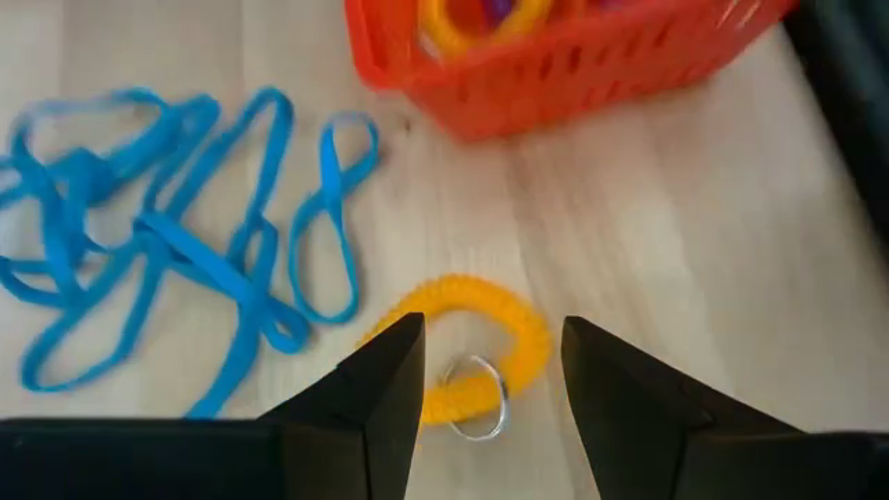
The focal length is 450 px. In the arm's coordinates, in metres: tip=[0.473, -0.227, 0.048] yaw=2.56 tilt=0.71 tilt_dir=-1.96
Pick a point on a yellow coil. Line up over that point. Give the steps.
Yellow coil: pixel (466, 349)
Where the gripper would land: (500, 353)
Error right in the image: about -0.011 m
Error up in the image: about 0.002 m
Image right, in the arm's axes = (cos(yaw), sin(yaw)) = (cos(2.56), sin(2.56)) = (-0.836, 0.549)
Image up, in the arm's axes = (-sin(yaw), cos(yaw)) = (-0.549, -0.836)
Move = error right * image right + error up * image up = -0.011 * (-0.836, 0.549) + 0.002 * (-0.549, -0.836) = (0.008, -0.008) m
New position = tip + move = (0.473, -0.227) + (0.008, -0.008) = (0.481, -0.235) m
Length of the move = sqrt(0.008^2 + (-0.008)^2) = 0.011 m
Lined up already (within 0.02 m)? 0.011 < 0.02, so yes
